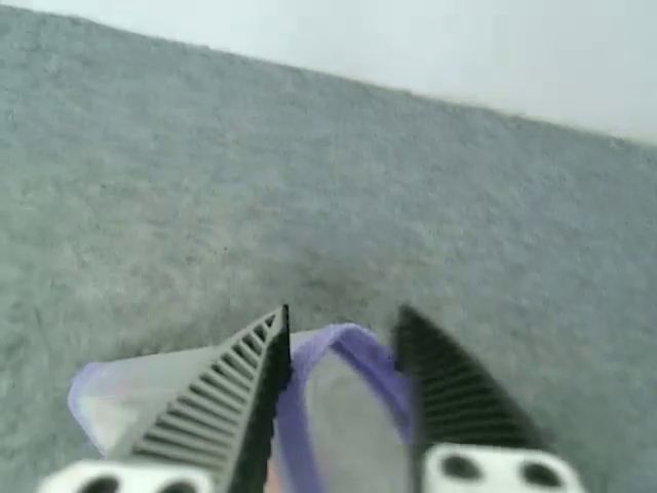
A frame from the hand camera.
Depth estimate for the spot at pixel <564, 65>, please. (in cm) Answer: 48.7 cm
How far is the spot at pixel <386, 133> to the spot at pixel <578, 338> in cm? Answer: 26.4 cm
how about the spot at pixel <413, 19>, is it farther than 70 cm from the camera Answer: No
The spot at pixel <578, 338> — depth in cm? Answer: 42.8 cm
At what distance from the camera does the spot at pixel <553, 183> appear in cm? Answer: 50.4 cm
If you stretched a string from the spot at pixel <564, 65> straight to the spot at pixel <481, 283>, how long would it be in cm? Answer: 25.7 cm
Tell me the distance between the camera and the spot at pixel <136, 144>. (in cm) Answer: 37.2 cm
